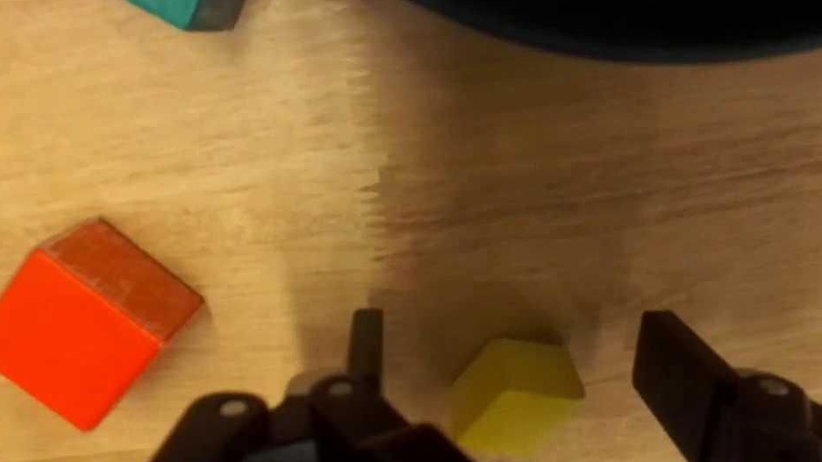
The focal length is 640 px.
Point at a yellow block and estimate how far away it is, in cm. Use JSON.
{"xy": [517, 398], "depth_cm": 15.3}
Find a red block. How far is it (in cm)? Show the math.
Pixel: (79, 323)
Opposite edges: (27, 392), (140, 248)
Span in the image = sqrt((140 - 27)^2 + (392 - 248)^2) = 183 px
True span ≈ 4.5 cm
Depth = focal length * true span / span in the image = 640 * 4.5 / 183 = 15.7 cm
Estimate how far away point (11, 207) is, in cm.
17.2
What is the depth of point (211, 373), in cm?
18.8
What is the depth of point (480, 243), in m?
0.169
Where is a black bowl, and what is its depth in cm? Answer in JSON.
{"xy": [656, 50], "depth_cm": 8.8}
